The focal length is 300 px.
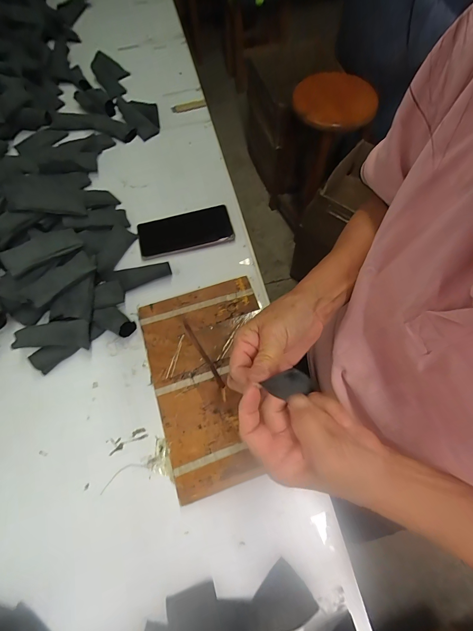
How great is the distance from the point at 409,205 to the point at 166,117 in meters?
0.593

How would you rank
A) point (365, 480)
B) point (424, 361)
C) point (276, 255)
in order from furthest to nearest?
point (276, 255) > point (424, 361) > point (365, 480)

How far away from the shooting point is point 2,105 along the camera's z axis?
59.2 centimetres

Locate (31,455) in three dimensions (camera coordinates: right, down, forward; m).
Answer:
(-0.269, 0.184, 0.396)

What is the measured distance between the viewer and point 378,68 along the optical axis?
1327 millimetres

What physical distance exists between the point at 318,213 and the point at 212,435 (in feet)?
2.628

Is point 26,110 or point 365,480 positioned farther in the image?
point 26,110

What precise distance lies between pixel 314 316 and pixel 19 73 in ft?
2.629

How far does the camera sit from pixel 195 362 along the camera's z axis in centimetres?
42.4

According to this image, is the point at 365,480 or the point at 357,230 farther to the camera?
the point at 357,230

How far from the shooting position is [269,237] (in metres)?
1.428

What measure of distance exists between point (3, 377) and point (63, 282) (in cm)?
16.0

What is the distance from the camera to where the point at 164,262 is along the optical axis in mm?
502

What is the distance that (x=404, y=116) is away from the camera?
10.36 inches

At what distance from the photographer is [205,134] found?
643 mm

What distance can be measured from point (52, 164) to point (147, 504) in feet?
1.987

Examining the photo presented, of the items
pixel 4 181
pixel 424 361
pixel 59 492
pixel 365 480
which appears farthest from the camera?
pixel 4 181

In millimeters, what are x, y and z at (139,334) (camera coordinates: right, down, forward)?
(-146, 29, 456)

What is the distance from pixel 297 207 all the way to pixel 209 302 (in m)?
1.209

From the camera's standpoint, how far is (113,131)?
0.629 m

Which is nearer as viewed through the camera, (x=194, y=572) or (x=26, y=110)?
(x=194, y=572)

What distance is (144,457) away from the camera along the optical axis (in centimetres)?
38.9

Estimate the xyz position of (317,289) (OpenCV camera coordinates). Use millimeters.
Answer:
(81, -26, 303)
